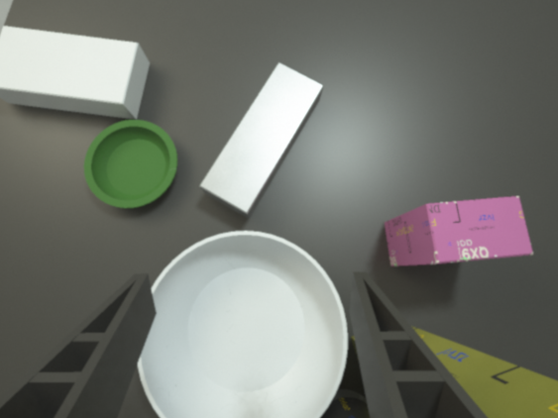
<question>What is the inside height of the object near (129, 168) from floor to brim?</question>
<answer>10mm</answer>
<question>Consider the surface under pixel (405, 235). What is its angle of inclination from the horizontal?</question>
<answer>90°</answer>
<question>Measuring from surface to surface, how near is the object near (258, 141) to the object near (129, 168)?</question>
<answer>20mm</answer>
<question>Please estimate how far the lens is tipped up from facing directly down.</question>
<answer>10°</answer>
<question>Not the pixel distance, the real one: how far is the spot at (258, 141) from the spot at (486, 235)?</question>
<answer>138mm</answer>
